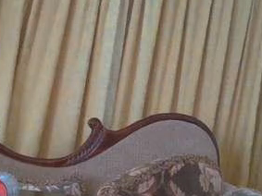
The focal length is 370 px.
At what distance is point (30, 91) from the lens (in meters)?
2.43

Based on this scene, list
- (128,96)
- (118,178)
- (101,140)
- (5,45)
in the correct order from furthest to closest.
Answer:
1. (128,96)
2. (5,45)
3. (101,140)
4. (118,178)

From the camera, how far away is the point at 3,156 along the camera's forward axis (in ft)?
5.95

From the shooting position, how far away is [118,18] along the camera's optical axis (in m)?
2.58

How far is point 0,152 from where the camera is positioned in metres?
1.82

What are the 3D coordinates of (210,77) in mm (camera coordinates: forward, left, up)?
(2859, -601, 153)

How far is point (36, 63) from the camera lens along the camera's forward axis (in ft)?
8.02

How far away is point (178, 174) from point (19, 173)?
79.6cm

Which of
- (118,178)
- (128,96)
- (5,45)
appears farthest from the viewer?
(128,96)

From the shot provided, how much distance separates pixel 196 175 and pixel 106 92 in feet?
3.03

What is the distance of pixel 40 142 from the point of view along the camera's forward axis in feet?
7.96

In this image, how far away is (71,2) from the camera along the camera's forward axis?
250.8cm

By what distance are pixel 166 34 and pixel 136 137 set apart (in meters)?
1.00

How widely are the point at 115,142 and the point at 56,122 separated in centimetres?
60.6

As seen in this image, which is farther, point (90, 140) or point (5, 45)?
point (5, 45)

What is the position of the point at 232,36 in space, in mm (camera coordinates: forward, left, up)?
(2929, -778, 467)

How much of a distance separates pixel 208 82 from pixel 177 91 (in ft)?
0.87

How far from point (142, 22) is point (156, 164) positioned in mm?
1197

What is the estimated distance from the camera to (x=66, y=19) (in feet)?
8.19

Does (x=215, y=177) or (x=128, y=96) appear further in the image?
(x=128, y=96)

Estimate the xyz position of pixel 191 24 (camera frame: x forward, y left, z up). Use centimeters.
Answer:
(282.6, -44.9, 54.2)

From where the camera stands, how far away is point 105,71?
8.299 feet

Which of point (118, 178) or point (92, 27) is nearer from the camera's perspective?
point (118, 178)
